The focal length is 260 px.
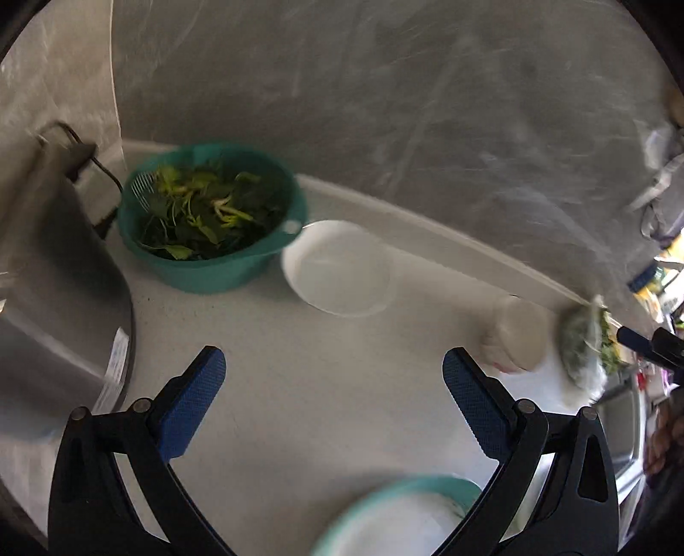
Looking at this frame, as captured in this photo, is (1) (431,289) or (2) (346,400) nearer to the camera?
(2) (346,400)

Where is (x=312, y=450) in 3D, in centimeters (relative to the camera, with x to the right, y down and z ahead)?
(-2.3, 17.8, 22.5)

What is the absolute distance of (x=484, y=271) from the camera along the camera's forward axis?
0.389m

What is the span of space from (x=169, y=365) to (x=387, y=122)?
1.181 feet

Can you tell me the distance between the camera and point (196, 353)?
25.2 cm

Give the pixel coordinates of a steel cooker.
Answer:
(56, 308)

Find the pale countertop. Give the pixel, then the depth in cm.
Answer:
(299,406), 24.9 cm

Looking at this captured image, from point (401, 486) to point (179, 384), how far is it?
24.8cm

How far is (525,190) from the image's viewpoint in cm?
26.7

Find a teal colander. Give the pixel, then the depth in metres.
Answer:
(213, 218), 0.251 metres

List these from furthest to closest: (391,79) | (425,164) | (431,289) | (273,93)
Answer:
(431,289), (425,164), (273,93), (391,79)

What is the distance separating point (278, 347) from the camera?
27.8 cm

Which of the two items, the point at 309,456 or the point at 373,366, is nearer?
the point at 309,456

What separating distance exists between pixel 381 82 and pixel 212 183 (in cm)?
22.5

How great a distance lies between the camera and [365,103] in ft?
0.790

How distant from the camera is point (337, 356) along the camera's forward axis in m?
0.289

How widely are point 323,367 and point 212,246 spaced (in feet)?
0.576

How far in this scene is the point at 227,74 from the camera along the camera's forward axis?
22.5 cm

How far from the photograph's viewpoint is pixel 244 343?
272 millimetres

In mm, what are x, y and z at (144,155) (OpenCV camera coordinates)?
(-325, -205, 328)
